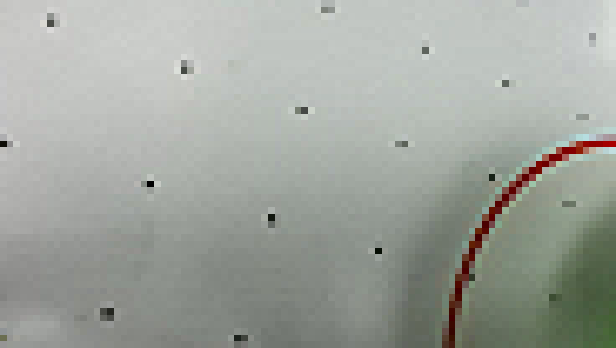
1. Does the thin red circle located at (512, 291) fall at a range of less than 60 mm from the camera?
no
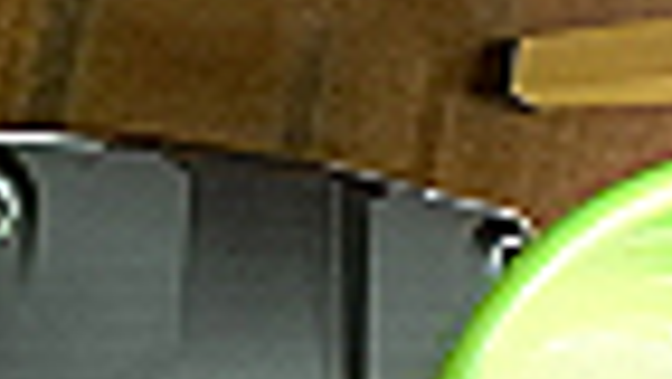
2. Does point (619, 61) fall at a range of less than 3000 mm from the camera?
yes
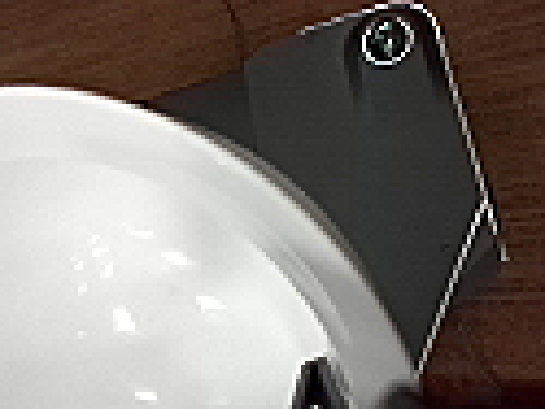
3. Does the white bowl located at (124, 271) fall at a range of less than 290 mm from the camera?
yes
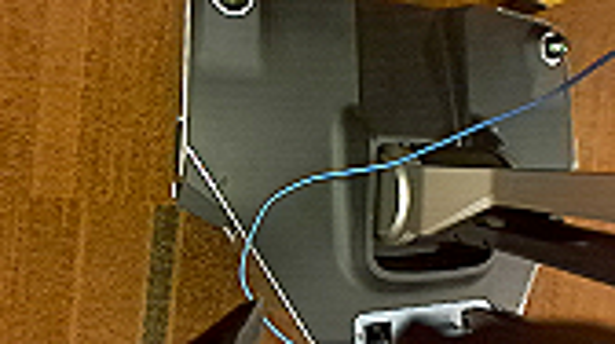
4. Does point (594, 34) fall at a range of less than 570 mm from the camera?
no
